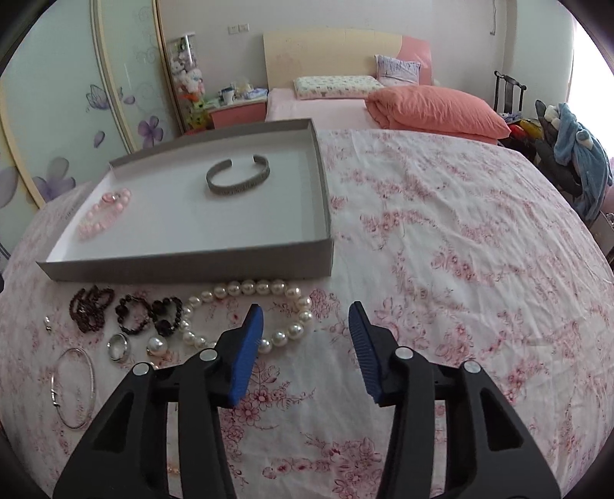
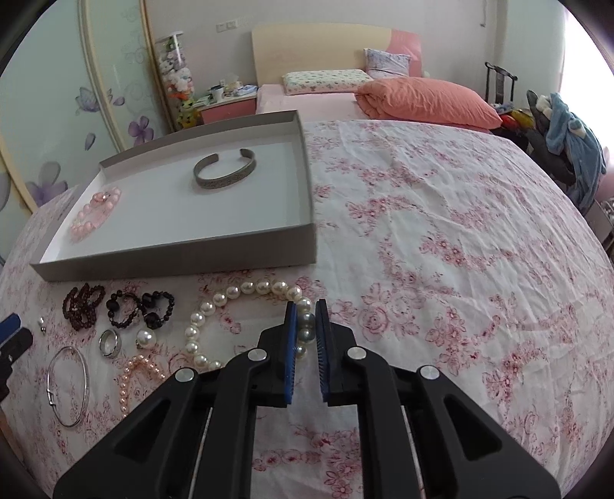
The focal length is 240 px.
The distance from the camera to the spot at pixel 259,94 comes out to 146.0 cm.
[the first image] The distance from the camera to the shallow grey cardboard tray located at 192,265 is 13.0 cm.
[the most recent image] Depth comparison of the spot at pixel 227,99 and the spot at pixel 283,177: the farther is the spot at pixel 227,99.
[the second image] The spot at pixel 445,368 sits 9.9 cm from the camera.
